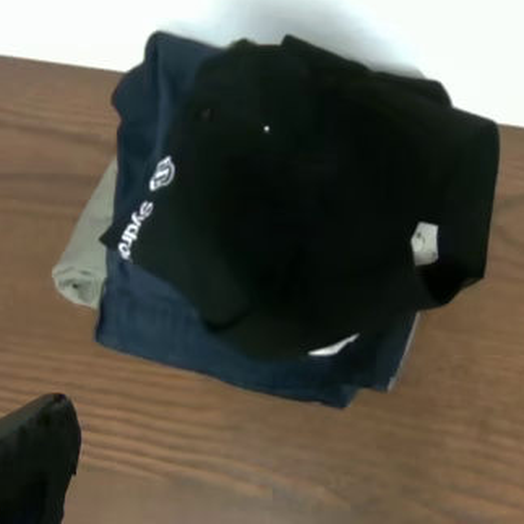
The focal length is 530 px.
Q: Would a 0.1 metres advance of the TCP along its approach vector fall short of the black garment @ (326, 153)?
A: Yep.
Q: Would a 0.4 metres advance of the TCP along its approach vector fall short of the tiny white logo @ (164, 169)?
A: Nope.
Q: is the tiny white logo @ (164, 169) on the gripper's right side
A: Nope.
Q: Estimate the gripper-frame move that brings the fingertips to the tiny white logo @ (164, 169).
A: Left 0.105 metres / down 0.040 metres / forward 0.249 metres.
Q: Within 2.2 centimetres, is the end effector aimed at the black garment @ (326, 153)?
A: Nope.
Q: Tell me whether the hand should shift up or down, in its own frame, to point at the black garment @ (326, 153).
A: Down.
